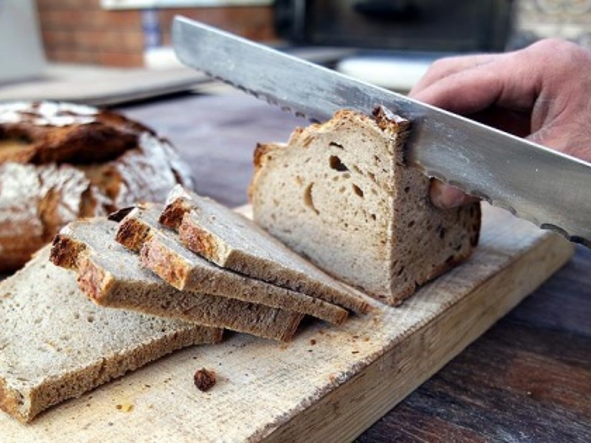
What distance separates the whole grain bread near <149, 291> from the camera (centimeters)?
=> 32 cm
